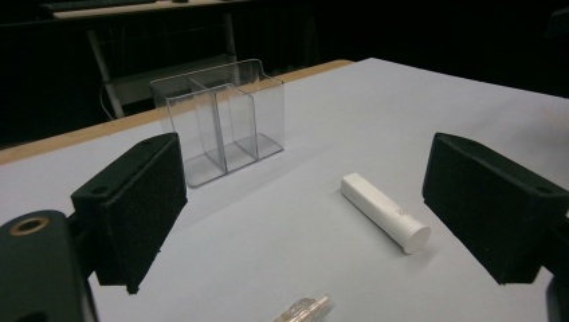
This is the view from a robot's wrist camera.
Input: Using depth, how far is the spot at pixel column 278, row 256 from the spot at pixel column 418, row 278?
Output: Straight-line distance, the spot at pixel column 278, row 256 to the spot at pixel column 418, row 278: 10.6 cm.
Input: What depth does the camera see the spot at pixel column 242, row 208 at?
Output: The spot at pixel column 242, row 208 sits 28.4 cm from the camera.
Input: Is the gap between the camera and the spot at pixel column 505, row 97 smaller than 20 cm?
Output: No.
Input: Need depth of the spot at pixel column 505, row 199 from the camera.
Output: The spot at pixel column 505, row 199 is at a depth of 6.8 cm.
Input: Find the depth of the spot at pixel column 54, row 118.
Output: The spot at pixel column 54, row 118 lies at roughly 153.7 cm from the camera.
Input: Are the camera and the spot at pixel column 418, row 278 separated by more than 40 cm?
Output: No.
